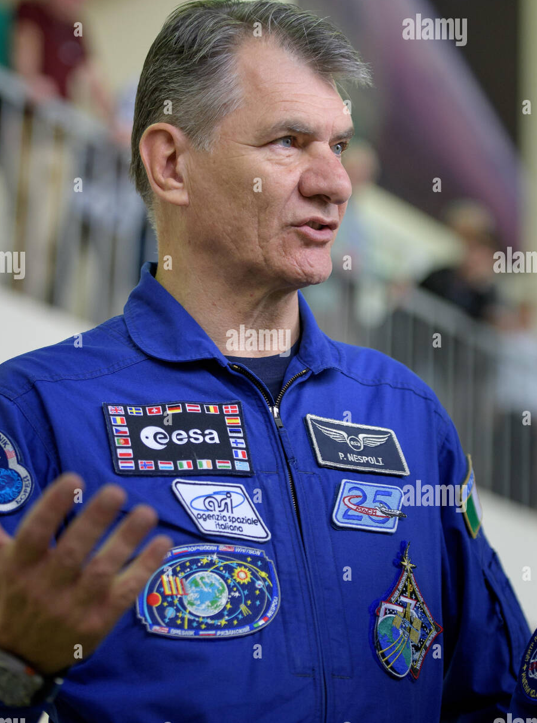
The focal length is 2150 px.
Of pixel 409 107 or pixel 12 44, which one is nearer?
pixel 12 44

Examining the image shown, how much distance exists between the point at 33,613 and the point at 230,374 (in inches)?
41.6

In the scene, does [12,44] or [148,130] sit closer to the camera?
[148,130]

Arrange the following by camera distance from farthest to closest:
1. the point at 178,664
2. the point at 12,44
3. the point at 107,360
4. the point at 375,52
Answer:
1. the point at 375,52
2. the point at 12,44
3. the point at 107,360
4. the point at 178,664

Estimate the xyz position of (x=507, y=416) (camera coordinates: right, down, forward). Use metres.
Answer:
(1.32, 0.30, 11.80)

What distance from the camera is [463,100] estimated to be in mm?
16624

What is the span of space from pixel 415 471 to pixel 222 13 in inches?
33.8

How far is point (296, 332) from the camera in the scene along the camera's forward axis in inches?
135

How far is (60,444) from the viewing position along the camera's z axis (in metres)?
2.85

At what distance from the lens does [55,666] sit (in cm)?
219

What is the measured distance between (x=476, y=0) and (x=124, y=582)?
603 inches

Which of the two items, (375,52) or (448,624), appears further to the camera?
(375,52)

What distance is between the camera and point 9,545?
209cm

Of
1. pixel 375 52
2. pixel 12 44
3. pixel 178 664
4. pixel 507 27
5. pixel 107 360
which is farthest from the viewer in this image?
pixel 507 27

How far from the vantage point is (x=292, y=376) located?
3.20 meters

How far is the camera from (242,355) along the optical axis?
129 inches

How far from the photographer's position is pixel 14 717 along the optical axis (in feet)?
7.86

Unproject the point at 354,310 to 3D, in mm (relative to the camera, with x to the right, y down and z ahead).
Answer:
(445, -262, 11066)

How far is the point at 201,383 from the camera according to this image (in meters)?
3.12

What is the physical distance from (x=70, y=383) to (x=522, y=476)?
9170 mm

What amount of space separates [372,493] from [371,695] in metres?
0.38

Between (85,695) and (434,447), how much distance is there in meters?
0.90

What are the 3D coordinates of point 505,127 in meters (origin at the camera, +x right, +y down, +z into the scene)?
(1.95, -1.93, 17.67)
